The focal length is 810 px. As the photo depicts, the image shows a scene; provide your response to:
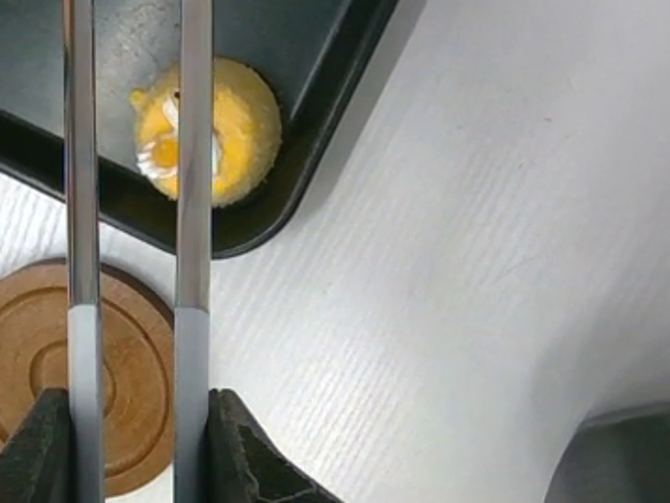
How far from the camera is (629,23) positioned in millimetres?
300

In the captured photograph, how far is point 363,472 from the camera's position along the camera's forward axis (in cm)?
34.3

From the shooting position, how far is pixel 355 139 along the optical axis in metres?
0.313

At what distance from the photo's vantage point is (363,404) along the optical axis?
1.104 ft

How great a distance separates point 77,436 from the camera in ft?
0.380

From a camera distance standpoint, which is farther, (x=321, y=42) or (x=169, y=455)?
(x=169, y=455)

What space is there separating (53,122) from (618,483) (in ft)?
0.780

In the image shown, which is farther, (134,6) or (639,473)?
(134,6)

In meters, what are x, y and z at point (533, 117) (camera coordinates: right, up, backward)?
(0.066, 0.046, -0.308)

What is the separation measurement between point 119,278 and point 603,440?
186mm

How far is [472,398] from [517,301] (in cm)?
4.2

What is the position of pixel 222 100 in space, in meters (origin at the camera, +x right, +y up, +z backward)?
(-0.040, 0.052, -0.283)

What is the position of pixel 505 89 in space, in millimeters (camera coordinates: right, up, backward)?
(56, 56, -306)

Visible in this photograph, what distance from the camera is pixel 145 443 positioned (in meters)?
0.338

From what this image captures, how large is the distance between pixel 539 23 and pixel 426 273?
0.094 meters

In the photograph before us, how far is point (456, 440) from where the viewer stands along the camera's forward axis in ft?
1.107

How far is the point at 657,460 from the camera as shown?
270 mm

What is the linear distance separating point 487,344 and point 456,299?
0.83 inches

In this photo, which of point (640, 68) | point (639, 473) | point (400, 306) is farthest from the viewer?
point (400, 306)

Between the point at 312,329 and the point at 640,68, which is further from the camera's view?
the point at 312,329

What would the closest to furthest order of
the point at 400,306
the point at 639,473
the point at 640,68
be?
the point at 639,473 → the point at 640,68 → the point at 400,306

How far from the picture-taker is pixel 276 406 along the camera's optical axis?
0.339 metres

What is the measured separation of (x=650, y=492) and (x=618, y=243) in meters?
0.096
